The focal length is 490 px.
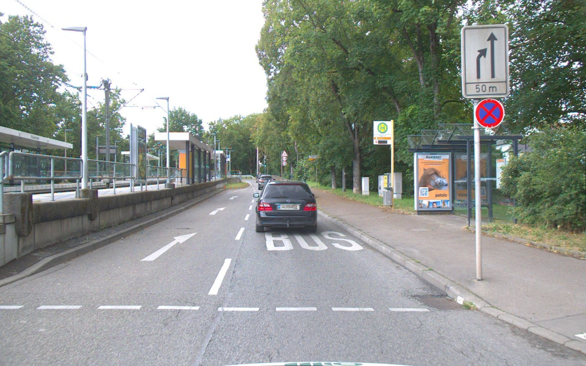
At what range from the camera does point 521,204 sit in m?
13.1

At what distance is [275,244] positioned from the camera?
11782 millimetres

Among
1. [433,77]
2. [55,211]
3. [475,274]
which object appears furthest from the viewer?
[433,77]

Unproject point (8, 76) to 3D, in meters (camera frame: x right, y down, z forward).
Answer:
(-24.69, -8.42, 42.02)

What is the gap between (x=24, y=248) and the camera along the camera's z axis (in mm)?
8580

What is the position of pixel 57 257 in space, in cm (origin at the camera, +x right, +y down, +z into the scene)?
(-424, 131, 871)

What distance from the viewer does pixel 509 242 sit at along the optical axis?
1078 cm

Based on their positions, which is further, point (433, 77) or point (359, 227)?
point (433, 77)

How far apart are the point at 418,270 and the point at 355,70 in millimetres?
17399

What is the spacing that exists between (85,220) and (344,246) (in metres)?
6.11

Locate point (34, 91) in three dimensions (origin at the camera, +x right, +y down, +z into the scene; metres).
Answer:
(-27.90, -8.98, 52.12)

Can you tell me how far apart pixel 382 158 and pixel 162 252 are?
27186 millimetres

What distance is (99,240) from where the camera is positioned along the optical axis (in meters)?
11.0

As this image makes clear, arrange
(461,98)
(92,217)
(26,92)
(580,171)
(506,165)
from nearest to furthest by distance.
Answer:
(580,171), (92,217), (506,165), (461,98), (26,92)

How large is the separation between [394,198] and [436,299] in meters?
18.2

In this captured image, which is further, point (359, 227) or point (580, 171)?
point (359, 227)

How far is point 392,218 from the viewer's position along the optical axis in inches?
673

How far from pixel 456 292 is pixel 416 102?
1638 cm

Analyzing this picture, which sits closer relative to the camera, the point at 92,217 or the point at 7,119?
the point at 92,217

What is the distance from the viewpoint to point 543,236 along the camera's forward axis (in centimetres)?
1062

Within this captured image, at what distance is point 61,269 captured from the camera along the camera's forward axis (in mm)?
8524

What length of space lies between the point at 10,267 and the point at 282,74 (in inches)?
1006

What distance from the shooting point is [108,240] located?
11595 mm
